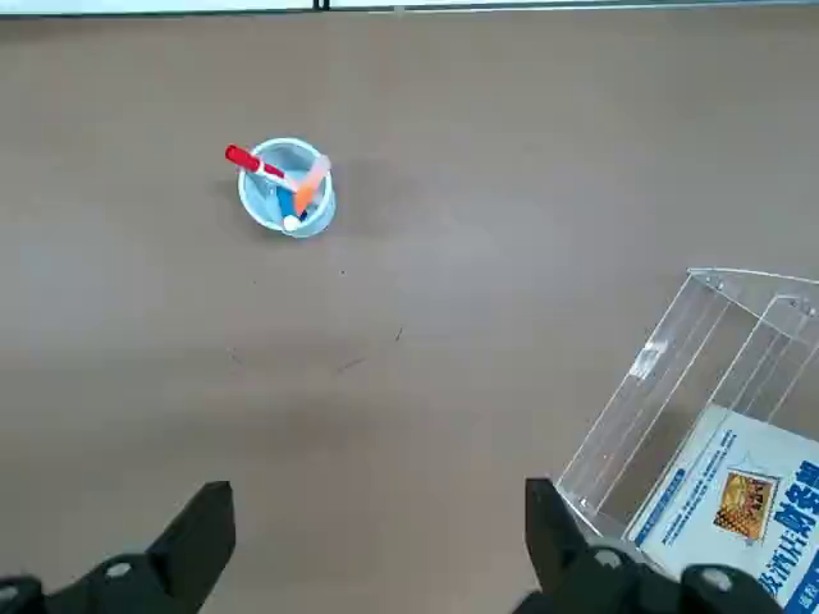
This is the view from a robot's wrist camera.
Query: In the direction the gripper is pointing, how far off is the white booklet @ 735,504? (Unit: centimetres) Digits only.
Result: 27.5
Query: The white booklet @ 735,504: lateral and vertical shift needed to align the TCP? (Unit: centimetres) Digits only. Count left and down as positive.
Result: (-30.2, 15.6)
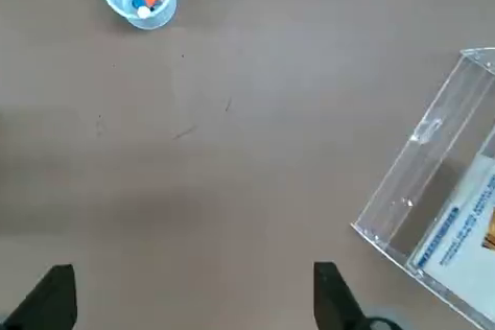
Query: In the direction the gripper is pointing, how far off is the white booklet @ 487,250? (Unit: centimetres) Digits only.
Result: 29.4
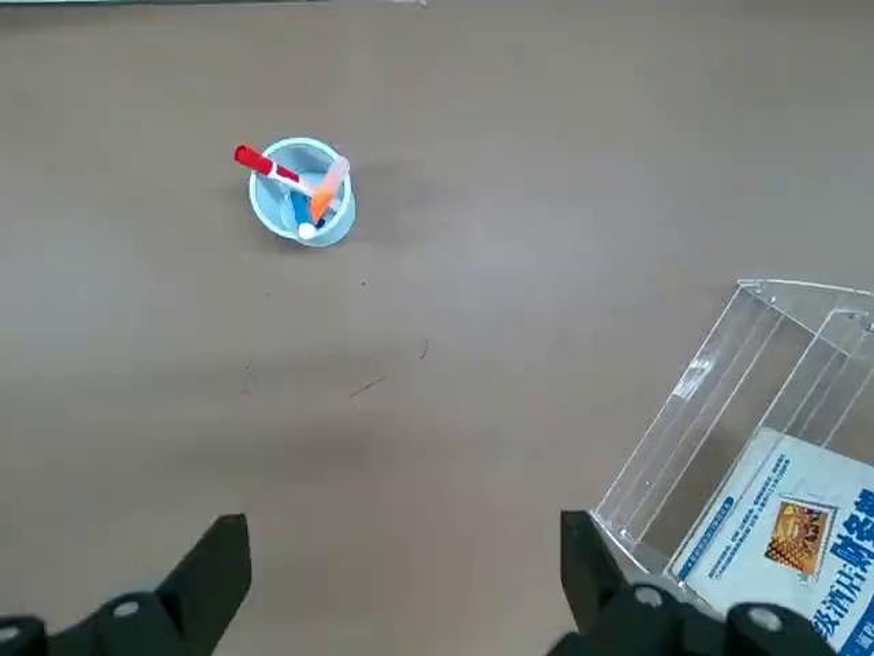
Query: In the direction the gripper is pointing, how far off is the white booklet @ 784,539? (Unit: centimetres) Digits only.
Result: 27.1
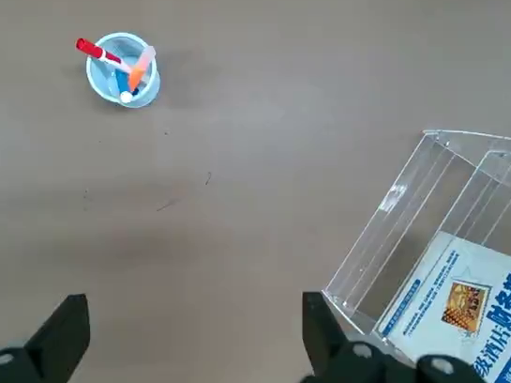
Query: In the direction the gripper is pointing, how far off is the white booklet @ 456,306? (Unit: centimetres) Digits only.
Result: 27.2
